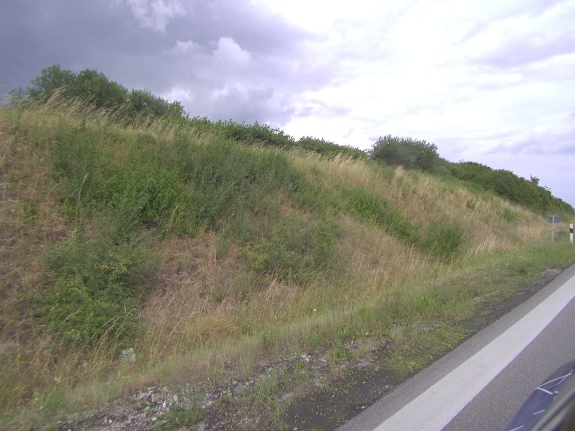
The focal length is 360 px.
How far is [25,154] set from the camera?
7168 millimetres

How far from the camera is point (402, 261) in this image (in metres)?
11.6

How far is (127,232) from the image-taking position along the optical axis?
6409 mm

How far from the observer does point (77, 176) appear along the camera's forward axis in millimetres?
7208

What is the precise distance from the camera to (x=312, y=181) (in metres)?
14.1

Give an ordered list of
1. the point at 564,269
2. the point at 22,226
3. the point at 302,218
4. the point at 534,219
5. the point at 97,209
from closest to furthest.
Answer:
the point at 22,226 < the point at 97,209 < the point at 302,218 < the point at 564,269 < the point at 534,219

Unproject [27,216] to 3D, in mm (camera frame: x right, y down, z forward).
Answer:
(-4457, 11, 5815)

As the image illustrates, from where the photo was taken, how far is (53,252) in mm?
5438

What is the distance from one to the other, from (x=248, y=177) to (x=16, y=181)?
6.01 metres

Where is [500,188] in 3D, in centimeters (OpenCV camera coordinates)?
(2620, -324, 4604)

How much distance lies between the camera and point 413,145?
153 ft

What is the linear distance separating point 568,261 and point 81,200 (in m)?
13.4

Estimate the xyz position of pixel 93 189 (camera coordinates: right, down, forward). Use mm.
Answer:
(-3894, -497, 6900)

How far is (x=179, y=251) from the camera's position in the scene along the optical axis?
23.3ft

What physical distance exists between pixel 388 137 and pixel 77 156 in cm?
4446

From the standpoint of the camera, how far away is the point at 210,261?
7.17 m

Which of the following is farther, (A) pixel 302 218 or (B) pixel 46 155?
(A) pixel 302 218

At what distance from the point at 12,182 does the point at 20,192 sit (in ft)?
1.19

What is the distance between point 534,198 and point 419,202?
43.4 meters

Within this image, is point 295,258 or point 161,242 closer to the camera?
point 161,242

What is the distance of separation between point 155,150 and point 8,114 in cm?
353

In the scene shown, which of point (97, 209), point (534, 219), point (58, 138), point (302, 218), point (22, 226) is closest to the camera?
point (22, 226)

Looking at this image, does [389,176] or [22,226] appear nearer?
[22,226]
